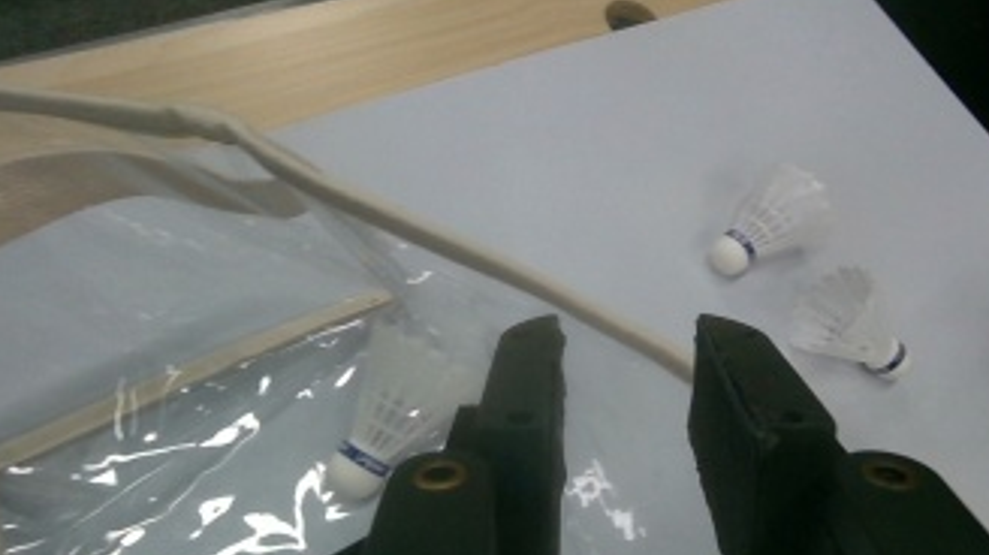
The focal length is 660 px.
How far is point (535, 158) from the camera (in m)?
0.420
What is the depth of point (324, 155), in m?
0.374
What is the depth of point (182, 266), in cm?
32.7
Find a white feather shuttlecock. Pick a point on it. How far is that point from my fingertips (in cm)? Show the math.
Where the fingertips would meet: pixel (620, 375), depth: about 11.4 cm
White feather shuttlecock: pixel (420, 384), depth: about 34.0 cm
Forward = object depth - fingertip depth = 34.0 - 11.4 = 22.6 cm
Right of the fingertips: about -8.5 cm
Down from the fingertips: about 2.0 cm
Total distance = sqrt(forward^2 + right^2 + down^2) = sqrt(22.6^2 + (-8.5)^2 + 2.0^2) = 24.2 cm
